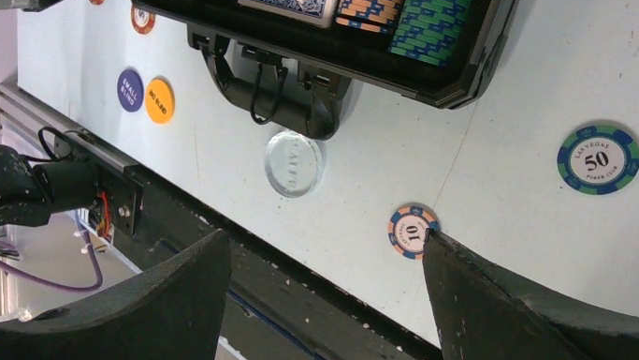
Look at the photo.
end effector to the handle at x=309, y=120 axial:
15.6cm
the handle at x=309, y=120 offset left or right:
Left: 1.4cm
